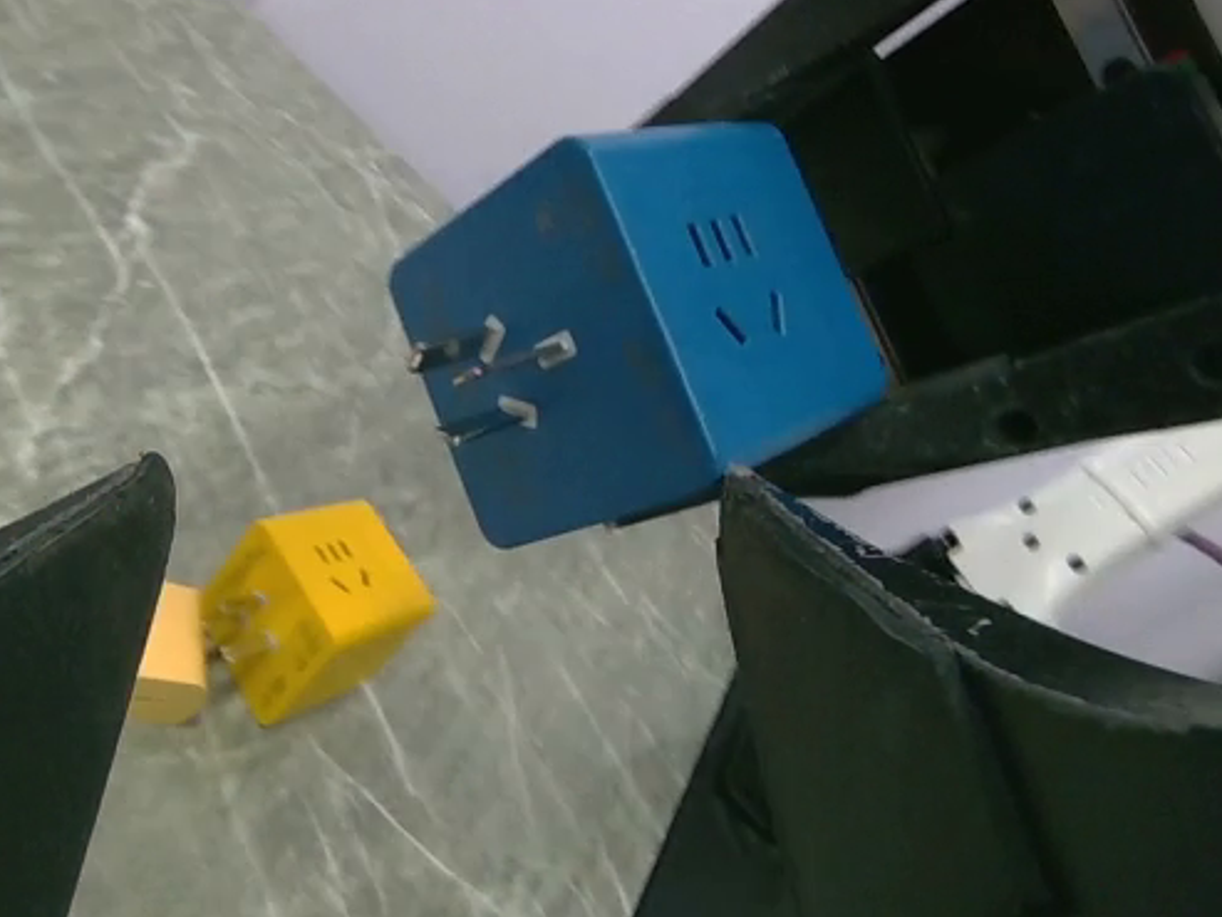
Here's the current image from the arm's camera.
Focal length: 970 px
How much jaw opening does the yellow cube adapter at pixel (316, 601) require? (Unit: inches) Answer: 3in
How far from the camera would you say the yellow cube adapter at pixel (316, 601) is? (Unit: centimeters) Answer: 35cm
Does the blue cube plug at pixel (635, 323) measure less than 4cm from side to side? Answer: nope
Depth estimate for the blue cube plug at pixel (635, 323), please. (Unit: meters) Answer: 0.15m
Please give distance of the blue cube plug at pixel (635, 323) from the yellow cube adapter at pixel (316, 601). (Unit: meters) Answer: 0.24m
